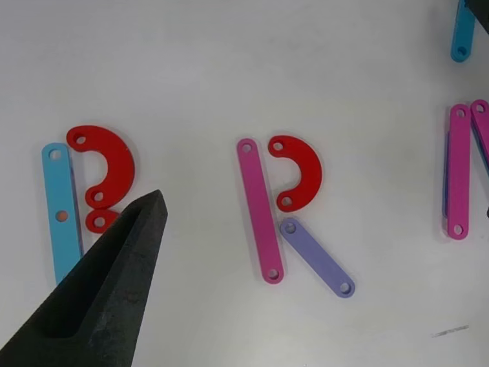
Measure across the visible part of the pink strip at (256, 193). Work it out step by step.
Actual size ≈ 13.0 cm
Endpoints: (245, 138), (275, 283)
Size in the image = √((275 − 245)² + (283 − 138)²) = 148 px
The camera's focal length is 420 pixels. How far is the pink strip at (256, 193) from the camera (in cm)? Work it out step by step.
Depth = focal length × actual size / size in the image = 420 × 13.0 / 148 = 36.9 cm
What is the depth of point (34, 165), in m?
0.344
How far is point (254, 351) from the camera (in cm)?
35.0
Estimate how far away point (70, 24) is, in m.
0.365
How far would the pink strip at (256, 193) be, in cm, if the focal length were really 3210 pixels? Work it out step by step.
Depth = focal length × actual size / size in the image = 3210 × 13.0 / 148 = 282.0 cm
